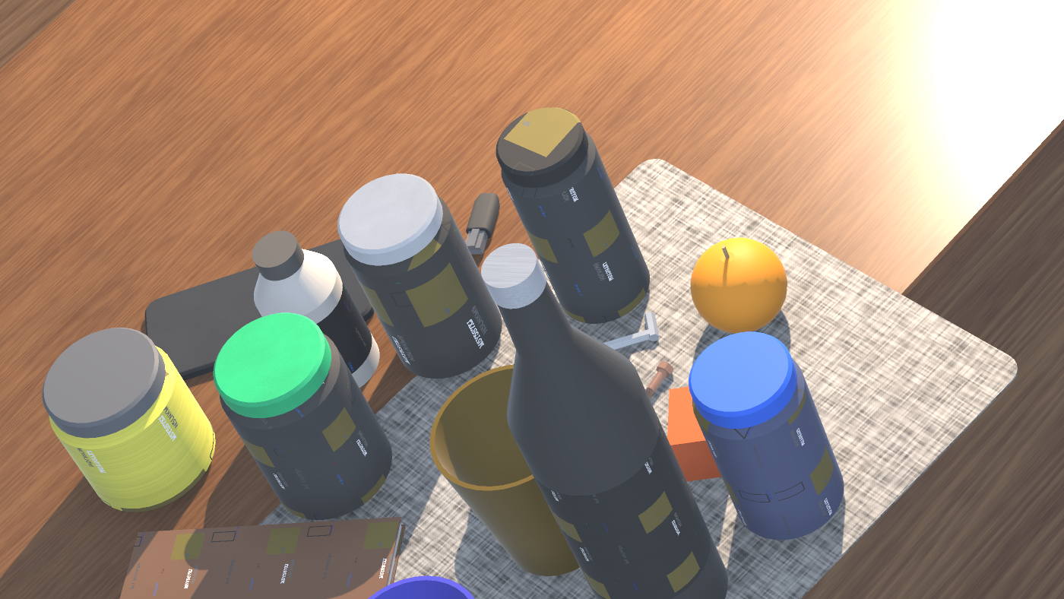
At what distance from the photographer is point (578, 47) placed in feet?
6.894

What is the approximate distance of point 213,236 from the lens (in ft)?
6.862

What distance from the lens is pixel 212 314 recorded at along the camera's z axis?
203.2 cm

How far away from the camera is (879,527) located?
2.674 metres

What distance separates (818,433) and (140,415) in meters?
0.436

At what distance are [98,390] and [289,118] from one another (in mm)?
326

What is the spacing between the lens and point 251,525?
189.8cm

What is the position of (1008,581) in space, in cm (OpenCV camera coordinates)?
(40.8, 24.2, 259.7)

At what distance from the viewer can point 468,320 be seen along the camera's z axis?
1.905m

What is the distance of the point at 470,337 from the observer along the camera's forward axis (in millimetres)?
1914

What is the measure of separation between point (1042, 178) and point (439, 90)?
43.8 centimetres

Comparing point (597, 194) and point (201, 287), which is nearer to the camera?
point (597, 194)

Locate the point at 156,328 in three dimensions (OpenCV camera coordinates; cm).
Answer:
(-25.3, 1.9, 204.0)

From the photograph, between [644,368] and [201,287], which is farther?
[201,287]

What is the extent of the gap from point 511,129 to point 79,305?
397 mm

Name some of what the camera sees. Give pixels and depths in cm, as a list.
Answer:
- jar (128, 419): 188.3 cm

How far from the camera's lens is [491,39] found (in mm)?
2134

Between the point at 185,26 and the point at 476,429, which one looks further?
the point at 185,26
